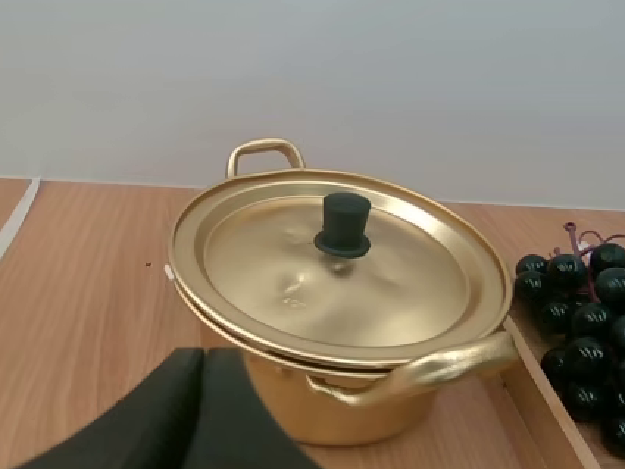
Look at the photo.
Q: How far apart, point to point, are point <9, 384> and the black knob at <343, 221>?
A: About 19.2 cm.
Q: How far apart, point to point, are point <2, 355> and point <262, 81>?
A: About 27.4 cm.
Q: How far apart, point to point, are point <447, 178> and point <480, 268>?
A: About 23.0 cm.
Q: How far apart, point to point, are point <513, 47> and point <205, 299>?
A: About 34.1 cm.
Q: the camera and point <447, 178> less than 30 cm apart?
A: No.
